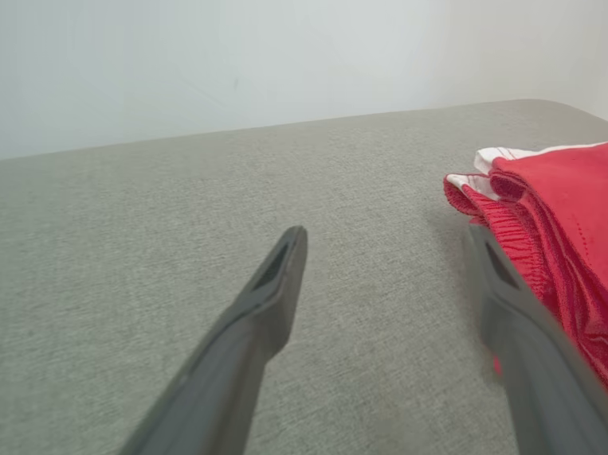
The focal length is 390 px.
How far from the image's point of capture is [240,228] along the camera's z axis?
250 millimetres

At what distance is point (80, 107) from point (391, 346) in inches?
19.15

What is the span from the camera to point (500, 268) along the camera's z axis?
0.275 feet

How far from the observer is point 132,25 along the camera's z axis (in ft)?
1.56

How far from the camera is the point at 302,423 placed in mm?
154

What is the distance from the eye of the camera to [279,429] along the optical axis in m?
0.15

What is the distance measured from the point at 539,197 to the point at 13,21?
0.53m

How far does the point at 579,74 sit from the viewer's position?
75.2 cm

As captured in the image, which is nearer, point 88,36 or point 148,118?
point 88,36

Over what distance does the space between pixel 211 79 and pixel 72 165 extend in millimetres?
256

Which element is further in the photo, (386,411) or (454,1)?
(454,1)

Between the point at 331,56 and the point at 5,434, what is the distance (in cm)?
54.9

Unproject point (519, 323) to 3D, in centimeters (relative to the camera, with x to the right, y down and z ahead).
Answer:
(4.2, 1.9, 7.0)

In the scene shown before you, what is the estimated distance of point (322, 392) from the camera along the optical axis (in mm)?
163

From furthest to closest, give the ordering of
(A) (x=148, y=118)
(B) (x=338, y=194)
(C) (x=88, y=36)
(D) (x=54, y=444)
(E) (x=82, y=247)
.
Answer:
(A) (x=148, y=118) > (C) (x=88, y=36) > (B) (x=338, y=194) > (E) (x=82, y=247) > (D) (x=54, y=444)

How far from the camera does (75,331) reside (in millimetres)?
191

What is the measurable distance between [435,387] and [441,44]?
2.026 feet

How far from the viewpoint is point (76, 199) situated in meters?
0.28

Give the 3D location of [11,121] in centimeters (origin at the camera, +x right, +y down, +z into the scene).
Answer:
(-32.6, -12.0, 48.7)

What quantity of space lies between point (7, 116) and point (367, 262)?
1.549 ft

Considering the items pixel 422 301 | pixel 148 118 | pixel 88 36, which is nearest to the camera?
pixel 422 301

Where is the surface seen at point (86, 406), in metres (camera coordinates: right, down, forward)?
(-0.083, 0.070, 0.163)

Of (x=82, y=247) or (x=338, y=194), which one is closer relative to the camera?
(x=82, y=247)
